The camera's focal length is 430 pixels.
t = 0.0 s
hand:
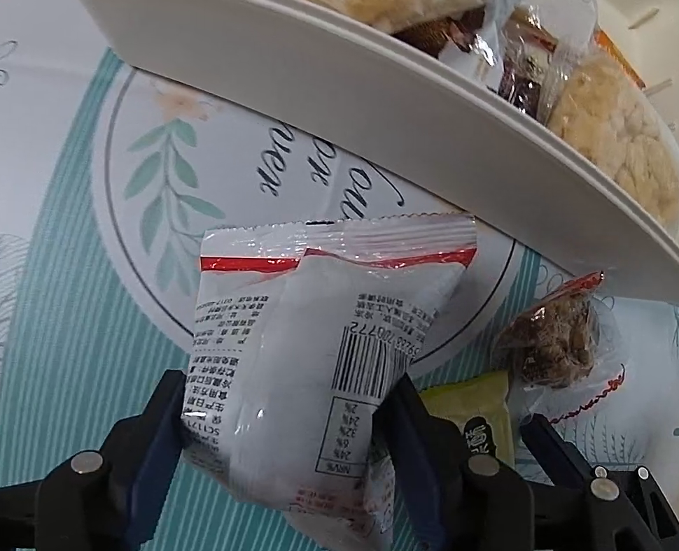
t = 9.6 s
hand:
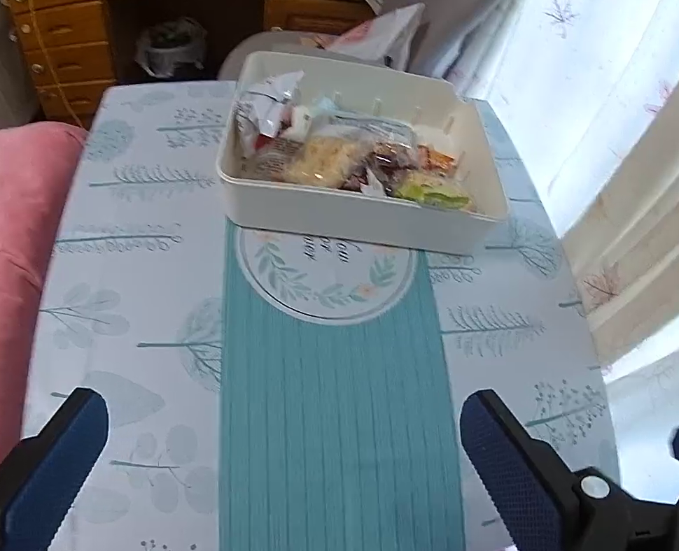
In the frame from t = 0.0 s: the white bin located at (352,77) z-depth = 11.4 cm
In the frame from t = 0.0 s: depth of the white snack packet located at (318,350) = 9.9 cm
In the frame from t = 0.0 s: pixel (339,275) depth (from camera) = 10.9 cm
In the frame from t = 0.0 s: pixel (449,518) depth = 6.8 cm
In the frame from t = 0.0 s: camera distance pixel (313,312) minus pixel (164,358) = -5.4 cm
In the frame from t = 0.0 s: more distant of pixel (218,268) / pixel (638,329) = pixel (638,329)
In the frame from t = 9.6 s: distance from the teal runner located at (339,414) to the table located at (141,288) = 24.3 cm
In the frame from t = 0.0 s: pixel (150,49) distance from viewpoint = 13.4 cm
